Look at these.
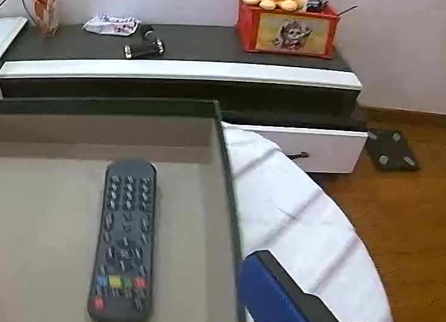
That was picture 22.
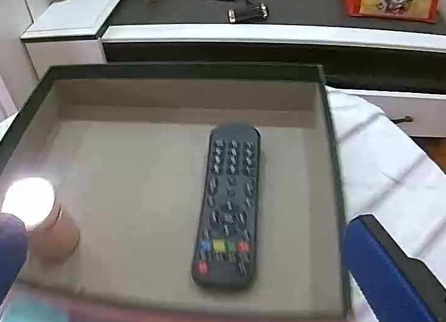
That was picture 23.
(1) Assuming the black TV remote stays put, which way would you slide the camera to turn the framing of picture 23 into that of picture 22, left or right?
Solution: right
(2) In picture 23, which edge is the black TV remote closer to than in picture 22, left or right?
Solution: right
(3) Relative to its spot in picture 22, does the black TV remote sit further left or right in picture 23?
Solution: right
